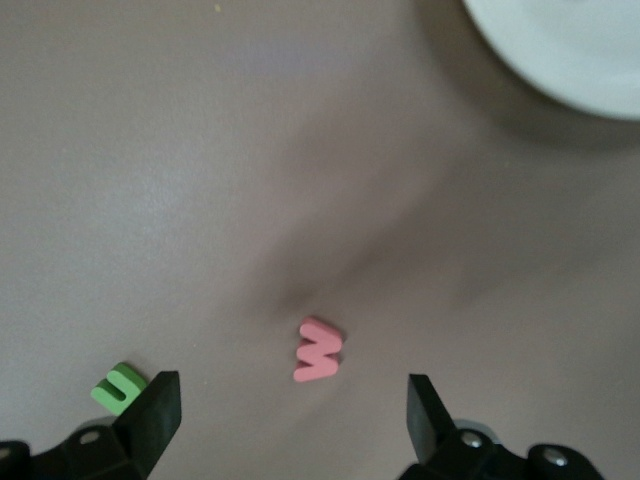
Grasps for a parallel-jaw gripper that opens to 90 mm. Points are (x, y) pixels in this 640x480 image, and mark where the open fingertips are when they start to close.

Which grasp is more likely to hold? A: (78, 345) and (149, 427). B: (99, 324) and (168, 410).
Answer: A

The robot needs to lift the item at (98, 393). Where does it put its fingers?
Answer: [[89, 363], [147, 406]]

